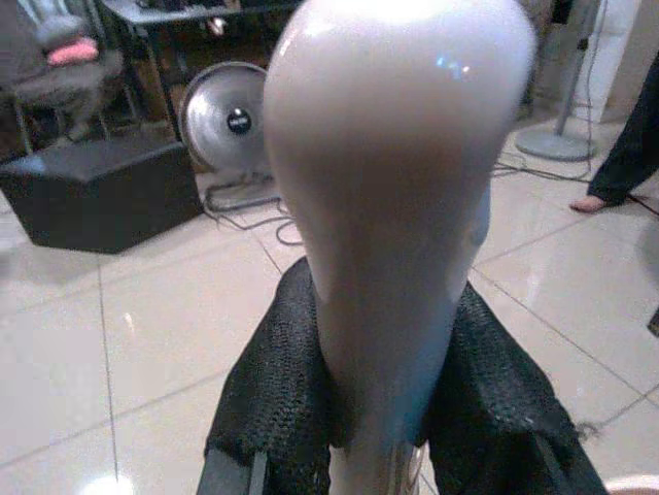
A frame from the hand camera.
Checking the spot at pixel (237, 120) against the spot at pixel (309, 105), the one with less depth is the spot at pixel (309, 105).
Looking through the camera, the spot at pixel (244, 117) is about 146 cm away.
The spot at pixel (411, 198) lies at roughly 6 cm from the camera.
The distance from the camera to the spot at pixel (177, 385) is 95 cm.
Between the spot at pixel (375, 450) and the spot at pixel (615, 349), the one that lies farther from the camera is the spot at pixel (615, 349).
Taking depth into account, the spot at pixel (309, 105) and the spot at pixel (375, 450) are 6 cm apart.
